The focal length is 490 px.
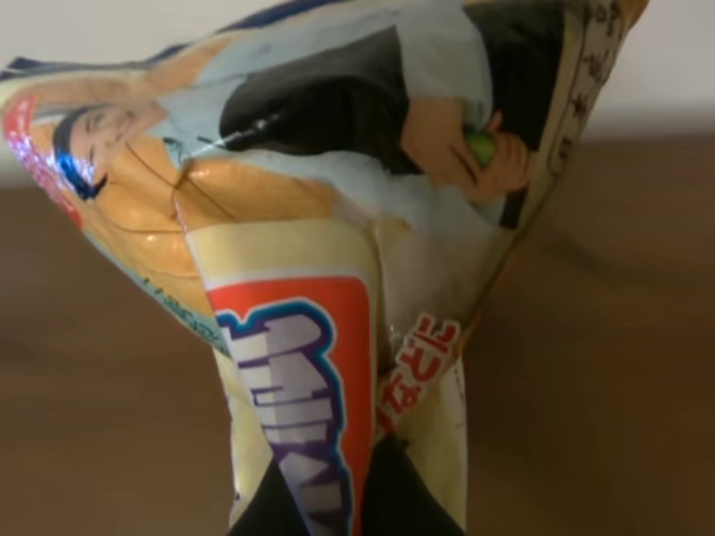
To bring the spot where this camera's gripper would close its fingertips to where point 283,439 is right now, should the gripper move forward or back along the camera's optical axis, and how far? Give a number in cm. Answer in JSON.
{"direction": "back", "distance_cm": 3.0}

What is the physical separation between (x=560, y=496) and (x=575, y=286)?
0.11 m

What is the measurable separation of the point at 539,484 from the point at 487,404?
4.2cm

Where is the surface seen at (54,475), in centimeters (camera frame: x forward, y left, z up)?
(23.0, 15.1, -10.4)

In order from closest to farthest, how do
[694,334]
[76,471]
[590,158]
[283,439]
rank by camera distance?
[283,439] → [76,471] → [694,334] → [590,158]

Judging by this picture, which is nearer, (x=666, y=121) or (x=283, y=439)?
(x=283, y=439)

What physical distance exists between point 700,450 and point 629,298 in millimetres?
77

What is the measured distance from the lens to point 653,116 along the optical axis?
11.92 inches

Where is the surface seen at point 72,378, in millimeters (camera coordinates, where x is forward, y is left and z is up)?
(248, 152, -59)

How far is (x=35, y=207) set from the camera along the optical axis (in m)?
0.28

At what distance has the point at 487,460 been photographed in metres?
0.23

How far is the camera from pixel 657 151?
299 millimetres

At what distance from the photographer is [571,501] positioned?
0.751 feet

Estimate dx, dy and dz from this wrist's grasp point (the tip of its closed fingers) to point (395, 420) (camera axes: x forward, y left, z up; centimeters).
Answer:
(-1.5, -1.2, 1.0)

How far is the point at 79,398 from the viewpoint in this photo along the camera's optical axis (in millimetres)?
244

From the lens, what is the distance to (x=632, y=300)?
0.868 ft

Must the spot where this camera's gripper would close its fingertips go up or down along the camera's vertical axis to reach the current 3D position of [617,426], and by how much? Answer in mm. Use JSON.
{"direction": "down", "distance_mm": 42}

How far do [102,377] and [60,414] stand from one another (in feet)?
0.09

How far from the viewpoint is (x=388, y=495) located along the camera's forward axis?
0.06m

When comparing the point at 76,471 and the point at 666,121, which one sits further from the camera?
the point at 666,121

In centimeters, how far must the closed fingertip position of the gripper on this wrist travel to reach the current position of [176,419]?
17.5

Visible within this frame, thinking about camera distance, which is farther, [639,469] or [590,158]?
[590,158]

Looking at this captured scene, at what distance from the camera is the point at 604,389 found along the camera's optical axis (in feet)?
0.81

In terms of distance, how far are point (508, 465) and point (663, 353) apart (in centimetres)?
9.9

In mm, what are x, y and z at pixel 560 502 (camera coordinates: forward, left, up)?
(229, -93, -108)

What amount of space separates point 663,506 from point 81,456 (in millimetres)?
279

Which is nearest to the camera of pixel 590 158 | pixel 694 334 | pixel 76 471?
pixel 76 471
